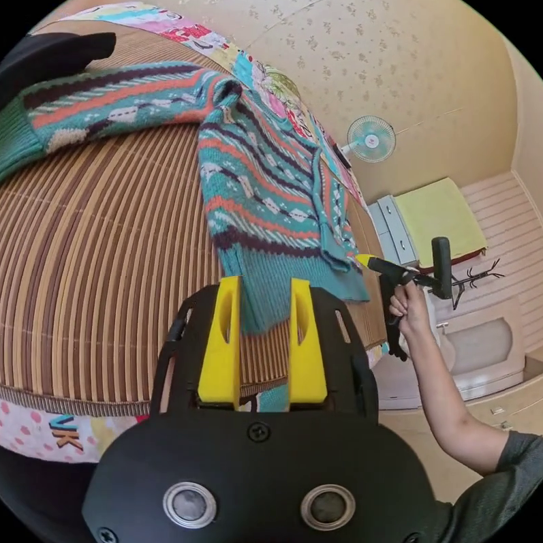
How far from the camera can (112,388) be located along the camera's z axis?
114 mm

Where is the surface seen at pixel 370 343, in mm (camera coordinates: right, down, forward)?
(385, 275, 657)

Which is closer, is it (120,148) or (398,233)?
(120,148)

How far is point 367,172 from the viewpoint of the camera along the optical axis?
2.138 meters

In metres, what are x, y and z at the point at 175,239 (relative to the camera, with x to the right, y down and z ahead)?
(-0.116, -0.040, 0.216)

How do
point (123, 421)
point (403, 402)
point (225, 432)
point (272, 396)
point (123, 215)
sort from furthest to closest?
1. point (403, 402)
2. point (272, 396)
3. point (123, 215)
4. point (123, 421)
5. point (225, 432)

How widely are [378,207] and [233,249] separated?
3.020 meters

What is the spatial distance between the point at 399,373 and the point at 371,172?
289.6 centimetres

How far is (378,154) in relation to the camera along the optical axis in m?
1.462

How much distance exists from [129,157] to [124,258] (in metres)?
0.151

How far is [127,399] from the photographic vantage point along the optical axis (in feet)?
0.391

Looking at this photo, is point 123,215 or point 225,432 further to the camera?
point 123,215

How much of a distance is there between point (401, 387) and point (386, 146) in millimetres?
3153

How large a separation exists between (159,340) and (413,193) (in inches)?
133.13

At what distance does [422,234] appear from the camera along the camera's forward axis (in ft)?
7.211

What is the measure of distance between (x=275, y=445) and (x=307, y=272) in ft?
1.268

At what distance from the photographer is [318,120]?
1.567 m

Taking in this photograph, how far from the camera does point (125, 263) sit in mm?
163

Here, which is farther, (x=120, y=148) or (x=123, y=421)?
(x=120, y=148)

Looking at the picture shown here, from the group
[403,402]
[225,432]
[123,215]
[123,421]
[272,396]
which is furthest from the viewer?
[403,402]

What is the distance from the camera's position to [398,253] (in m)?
2.280

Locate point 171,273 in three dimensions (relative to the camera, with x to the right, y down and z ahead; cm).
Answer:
(-11.3, 0.1, 20.0)

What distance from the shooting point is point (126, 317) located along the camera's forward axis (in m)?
0.148
